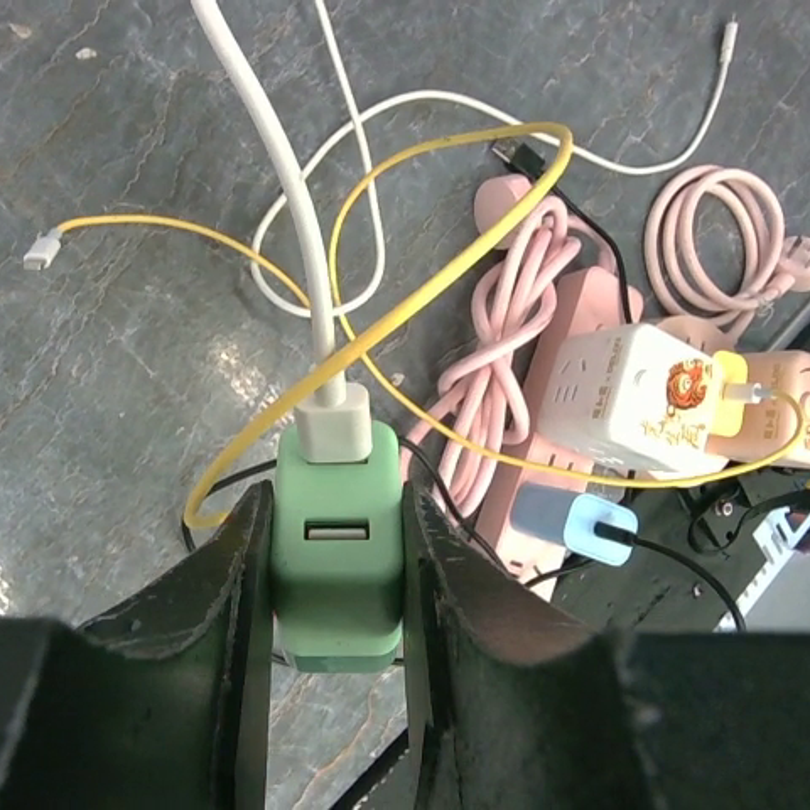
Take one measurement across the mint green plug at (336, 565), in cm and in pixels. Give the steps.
Real span ≈ 4.3 cm
Edge pixels: (336, 464), (336, 670)
Span in the image = 670 - 464 = 206 px
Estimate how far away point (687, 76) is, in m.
0.42
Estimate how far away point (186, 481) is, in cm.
30.1
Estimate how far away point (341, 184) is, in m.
0.33
